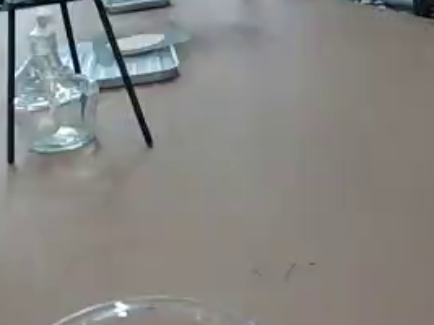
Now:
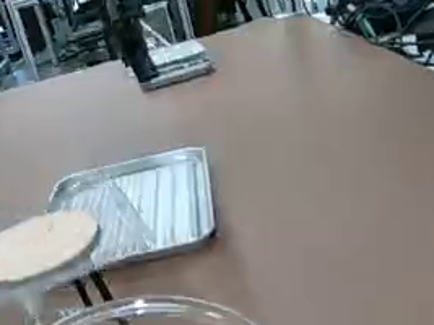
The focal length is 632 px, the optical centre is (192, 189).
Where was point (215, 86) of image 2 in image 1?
[173, 16]
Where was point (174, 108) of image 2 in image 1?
[137, 23]
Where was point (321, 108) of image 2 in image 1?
[268, 21]
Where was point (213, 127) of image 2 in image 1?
[174, 30]
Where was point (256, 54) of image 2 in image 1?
out of view
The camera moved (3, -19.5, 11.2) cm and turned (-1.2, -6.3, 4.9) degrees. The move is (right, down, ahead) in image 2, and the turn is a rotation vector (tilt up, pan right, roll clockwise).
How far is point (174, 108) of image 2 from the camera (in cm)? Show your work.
Match in image 1: (137, 23)
Lens distortion: small
Without the rotation = (137, 23) rotated by (1.2, 6.3, -4.9) degrees = (192, 12)
Shift in y = 12 - 108 = -96 px
Pixels from centre = 12 - 189 = -177 px
Depth = (focal length * move down - pixels from centre * move ahead) / shift = (632 * (-19.5) - (-177) * 11.2) / (-96) = (-12324 - (-1982.4)) / (-96) = -10341.6 / (-96) = 107.7 cm
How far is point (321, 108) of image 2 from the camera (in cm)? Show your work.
Match in image 1: (268, 21)
Lens distortion: small
Without the rotation = (268, 21) rotated by (1.2, 6.3, -4.9) degrees = (325, -6)
Shift in y = -6 - 108 = -114 px
Pixels from centre = -6 - 189 = -195 px
Depth = (focal length * move down - pixels from centre * move ahead) / shift = (632 * (-19.5) - (-195) * 11.2) / (-114) = (-12324 - (-2184)) / (-114) = -10140 / (-114) = 88.9 cm
